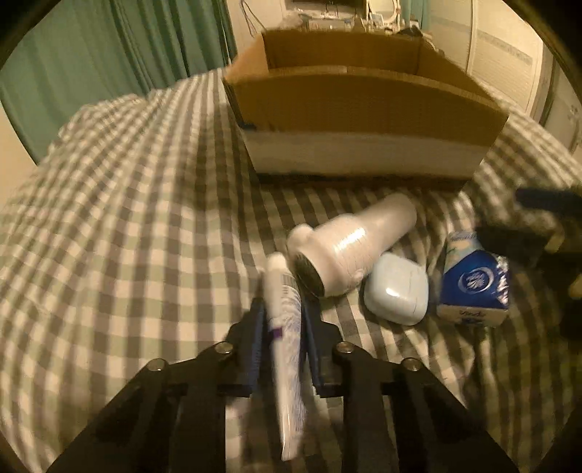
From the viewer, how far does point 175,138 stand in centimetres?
22.2

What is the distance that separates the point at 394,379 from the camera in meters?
0.063

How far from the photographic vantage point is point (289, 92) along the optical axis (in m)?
0.121

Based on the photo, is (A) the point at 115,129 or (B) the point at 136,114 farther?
(B) the point at 136,114

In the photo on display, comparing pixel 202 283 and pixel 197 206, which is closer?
pixel 202 283

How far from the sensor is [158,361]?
0.220ft

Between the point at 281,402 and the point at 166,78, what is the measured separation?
7.765ft

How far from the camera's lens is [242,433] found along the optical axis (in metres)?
0.088

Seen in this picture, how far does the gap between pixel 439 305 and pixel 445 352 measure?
34 millimetres

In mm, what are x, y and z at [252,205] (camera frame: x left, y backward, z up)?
(26, -198, 40)

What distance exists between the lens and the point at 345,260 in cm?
11.8

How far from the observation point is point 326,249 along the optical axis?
11.9 cm

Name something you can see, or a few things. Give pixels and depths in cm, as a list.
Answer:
- white bottle (355, 251): 12.2 cm
- checked bedspread (127, 218): 13.9 cm
- pale blue earbud-style case (396, 290): 13.0 cm
- slim white tube (284, 327): 9.8 cm

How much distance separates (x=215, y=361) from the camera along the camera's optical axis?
71 mm

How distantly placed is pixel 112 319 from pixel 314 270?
12.0 centimetres

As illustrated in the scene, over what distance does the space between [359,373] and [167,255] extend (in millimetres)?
129

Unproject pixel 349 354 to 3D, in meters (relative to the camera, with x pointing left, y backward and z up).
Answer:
(-0.025, -0.074, -0.039)

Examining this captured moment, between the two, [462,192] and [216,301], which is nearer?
[216,301]
